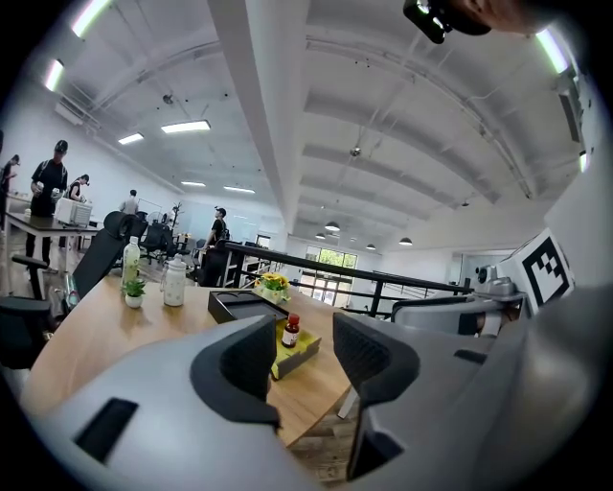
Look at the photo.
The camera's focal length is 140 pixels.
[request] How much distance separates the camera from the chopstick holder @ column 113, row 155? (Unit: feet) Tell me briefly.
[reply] I don't see the chopstick holder anywhere in the frame.
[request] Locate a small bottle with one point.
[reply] column 288, row 332
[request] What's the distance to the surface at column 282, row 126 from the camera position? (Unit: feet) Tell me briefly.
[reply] In this image, the depth of the surface at column 282, row 126 is roughly 4.9 feet.
